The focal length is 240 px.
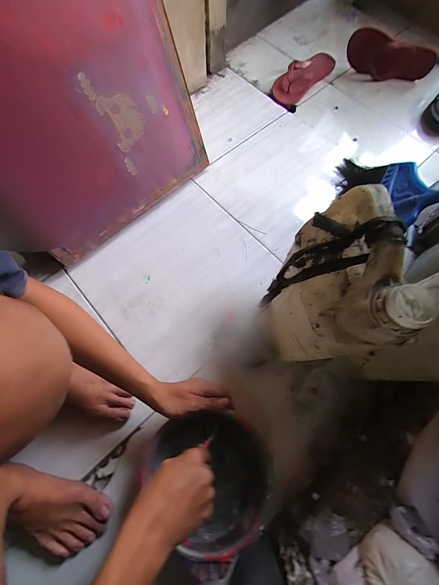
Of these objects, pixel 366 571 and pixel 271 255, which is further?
pixel 271 255

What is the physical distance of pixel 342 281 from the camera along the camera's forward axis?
278 millimetres

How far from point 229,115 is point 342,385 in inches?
32.01

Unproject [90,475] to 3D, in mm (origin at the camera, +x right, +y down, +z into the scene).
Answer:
(-238, 339, 449)

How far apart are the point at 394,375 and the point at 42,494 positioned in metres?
0.608

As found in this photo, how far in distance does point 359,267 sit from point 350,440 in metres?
0.332

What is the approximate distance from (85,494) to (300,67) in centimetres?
125.6

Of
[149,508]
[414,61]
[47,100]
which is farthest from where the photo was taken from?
[414,61]

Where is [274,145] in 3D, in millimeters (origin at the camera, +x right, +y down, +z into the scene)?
(163, -432, 711)

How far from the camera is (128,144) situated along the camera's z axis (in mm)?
510

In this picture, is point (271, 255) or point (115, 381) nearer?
point (115, 381)

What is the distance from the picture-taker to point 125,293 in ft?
1.850

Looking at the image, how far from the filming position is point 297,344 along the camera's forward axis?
1.198 ft

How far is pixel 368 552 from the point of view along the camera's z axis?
0.299 metres

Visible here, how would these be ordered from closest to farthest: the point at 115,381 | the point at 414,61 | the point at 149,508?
1. the point at 149,508
2. the point at 115,381
3. the point at 414,61

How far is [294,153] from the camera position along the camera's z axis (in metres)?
0.698

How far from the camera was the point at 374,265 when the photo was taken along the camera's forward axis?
24.2 centimetres

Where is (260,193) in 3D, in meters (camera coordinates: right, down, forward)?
(0.109, -0.267, 0.651)

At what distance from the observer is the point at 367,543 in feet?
1.006

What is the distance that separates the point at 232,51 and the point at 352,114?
465 millimetres

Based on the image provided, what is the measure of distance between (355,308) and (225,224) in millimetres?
437

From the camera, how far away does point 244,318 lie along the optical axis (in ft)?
1.747

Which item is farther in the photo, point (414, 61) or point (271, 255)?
point (414, 61)
